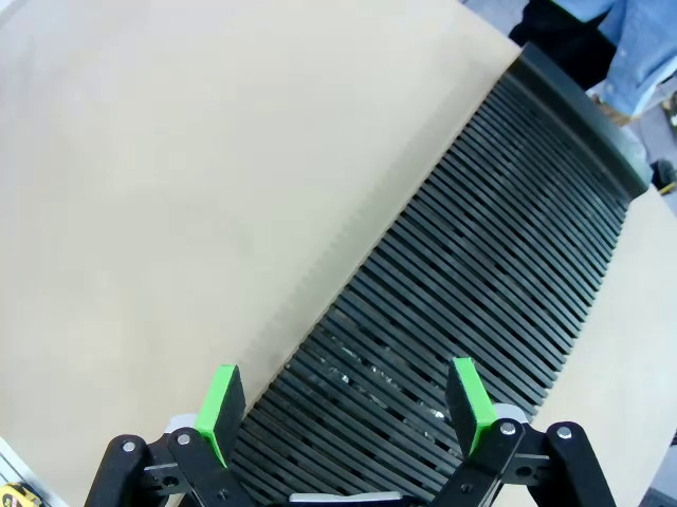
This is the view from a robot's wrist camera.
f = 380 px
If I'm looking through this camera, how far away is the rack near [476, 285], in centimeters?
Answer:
Roughly 25.3 centimeters from the viewpoint.
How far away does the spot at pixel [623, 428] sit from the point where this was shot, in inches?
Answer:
The spot at pixel [623, 428] sits about 10.8 inches away.
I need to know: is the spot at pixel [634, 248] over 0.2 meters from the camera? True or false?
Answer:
true
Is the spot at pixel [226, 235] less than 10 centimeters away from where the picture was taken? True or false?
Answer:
false
